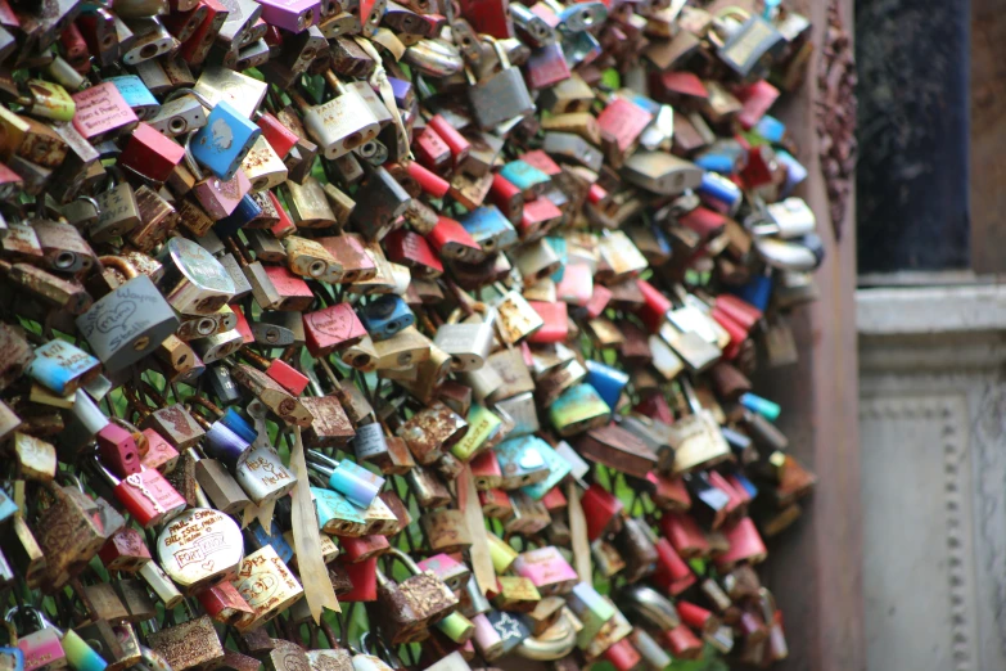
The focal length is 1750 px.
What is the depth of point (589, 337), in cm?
133.3
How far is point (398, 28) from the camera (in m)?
1.132
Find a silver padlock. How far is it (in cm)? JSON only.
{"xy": [127, 319], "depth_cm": 91.1}
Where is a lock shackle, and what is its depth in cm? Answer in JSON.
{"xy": [550, 644], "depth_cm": 121.3}
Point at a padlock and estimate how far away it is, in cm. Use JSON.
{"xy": [144, 495], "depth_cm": 92.9}
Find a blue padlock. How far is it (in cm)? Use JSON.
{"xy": [224, 140], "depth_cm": 97.0}
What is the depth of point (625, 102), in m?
1.343
